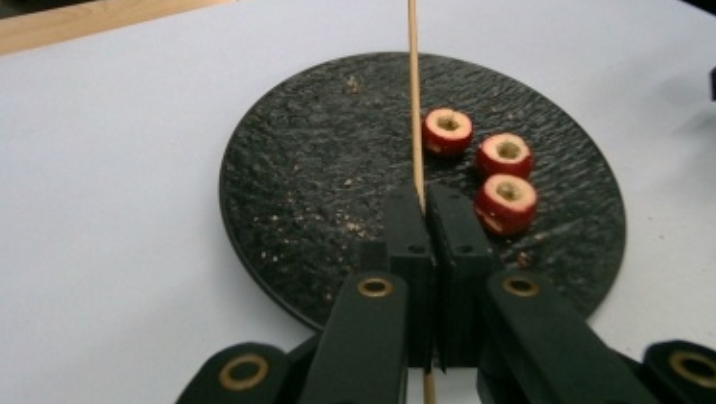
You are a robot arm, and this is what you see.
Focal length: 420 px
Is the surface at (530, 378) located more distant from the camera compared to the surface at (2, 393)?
Nope

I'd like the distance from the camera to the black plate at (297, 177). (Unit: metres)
Around 0.22 meters

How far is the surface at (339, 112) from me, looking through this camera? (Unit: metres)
Around 0.25 meters

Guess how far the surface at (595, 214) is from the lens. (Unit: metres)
Around 0.21 meters

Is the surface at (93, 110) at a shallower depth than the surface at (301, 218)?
Nope

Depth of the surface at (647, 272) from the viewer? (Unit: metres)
Around 0.21 meters

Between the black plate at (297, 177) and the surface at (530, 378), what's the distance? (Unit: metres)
Around 0.18 meters

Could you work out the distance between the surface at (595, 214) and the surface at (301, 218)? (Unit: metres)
Around 0.15 meters

